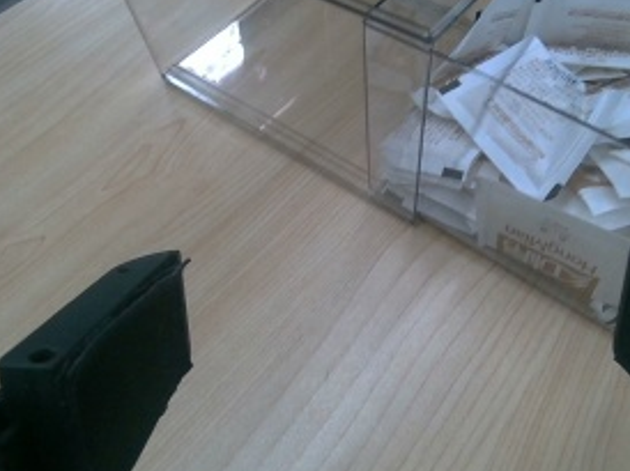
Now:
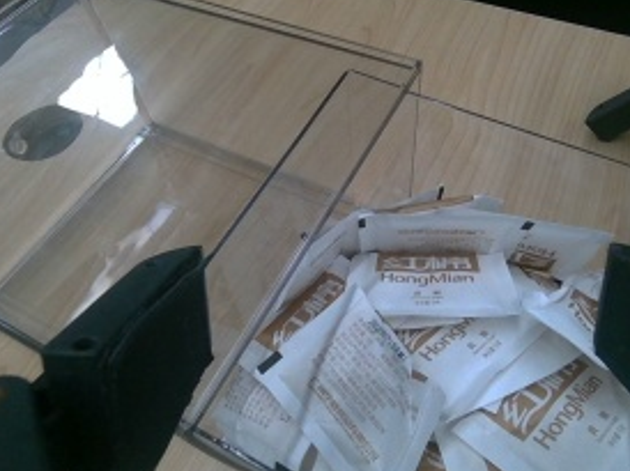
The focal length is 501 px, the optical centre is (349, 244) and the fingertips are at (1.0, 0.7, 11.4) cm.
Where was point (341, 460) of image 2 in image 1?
[508, 161]
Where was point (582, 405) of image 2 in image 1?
out of view
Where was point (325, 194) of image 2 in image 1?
out of view
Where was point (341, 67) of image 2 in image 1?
out of view
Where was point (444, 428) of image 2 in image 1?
[603, 151]
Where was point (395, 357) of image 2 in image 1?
[567, 85]
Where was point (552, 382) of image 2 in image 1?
out of view
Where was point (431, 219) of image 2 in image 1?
out of view
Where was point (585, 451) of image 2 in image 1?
out of view
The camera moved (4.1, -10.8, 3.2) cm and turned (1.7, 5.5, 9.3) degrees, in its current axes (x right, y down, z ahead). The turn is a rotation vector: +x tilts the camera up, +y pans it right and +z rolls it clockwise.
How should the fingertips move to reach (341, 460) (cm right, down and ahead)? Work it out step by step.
In image 1: (508, 161)
Lens distortion: small
Corrected for the turn = (508, 161) rotated by (-1.7, -5.5, -9.3) degrees = (442, 158)
Parallax in y = 158 − 460 = -302 px
Pixels from centre = 158 − 244 = -86 px
Depth = (focal length × move down − pixels from centre × move ahead) ÷ parallax = (501 × (-10.8) − (-86) × 3.2) ÷ (-302) = (-5410.8 − (-275.2)) ÷ (-302) = -5135.6 ÷ (-302) = 17.0 cm
Right of the camera = (x − centre x) × depth ÷ focal length = (341 − 349) × 17.0 ÷ 501 = -0.3 cm
Down from the camera = (y − centre y) × depth ÷ focal length = (460 − 244) × 17.0 ÷ 501 = 7.3 cm
From the fingertips = (right, down, depth) − fingertips = (-0.3, 7.3, 17.0) − (1.0, 0.7, 11.4) = (-1.3, 6.6, 5.6) cm
If I closed now, would that point be between the fingertips? no
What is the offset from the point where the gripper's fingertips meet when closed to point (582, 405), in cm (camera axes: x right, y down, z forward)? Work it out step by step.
In image 1: out of view, so can't triangulate
Estimated depth ≈ 17.0 cm
Right of the camera = (x − centre x) × depth ÷ focal length = (582 − 349) × 17.0 ÷ 501 = 7.9 cm
Down from the camera = (y − centre y) × depth ÷ focal length = (405 − 244) × 17.0 ÷ 501 = 5.5 cm
From the fingertips = (right, down, depth) − fingertips = (7.9, 5.5, 17.0) − (1.0, 0.7, 11.4) = (6.9, 4.8, 5.6) cm
If I closed now, would that point be between the fingertips? no
